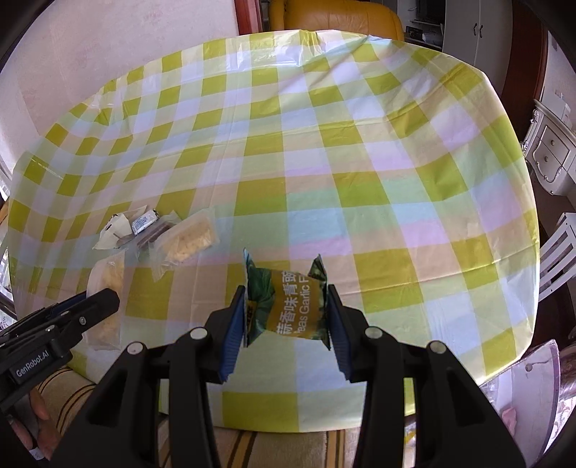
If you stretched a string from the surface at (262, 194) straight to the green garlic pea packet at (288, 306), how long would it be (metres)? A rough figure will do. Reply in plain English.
Looks like 0.17 meters.
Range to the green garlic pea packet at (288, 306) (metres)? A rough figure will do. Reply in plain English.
About 0.11 meters from the camera.
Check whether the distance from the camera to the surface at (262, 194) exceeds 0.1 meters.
yes
